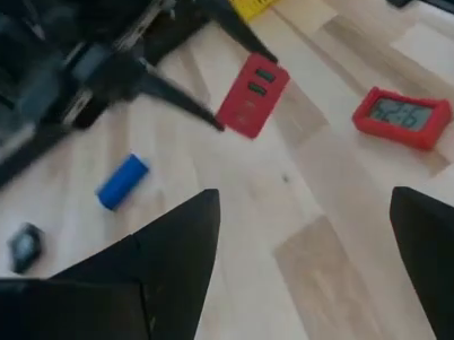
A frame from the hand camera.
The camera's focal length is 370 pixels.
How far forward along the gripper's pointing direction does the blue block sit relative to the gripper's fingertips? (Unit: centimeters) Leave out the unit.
27.1
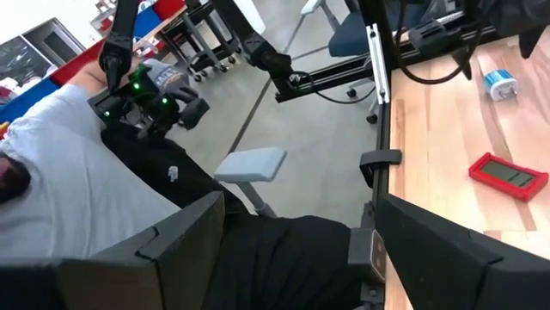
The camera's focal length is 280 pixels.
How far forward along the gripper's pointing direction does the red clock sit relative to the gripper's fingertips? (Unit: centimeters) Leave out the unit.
17.9
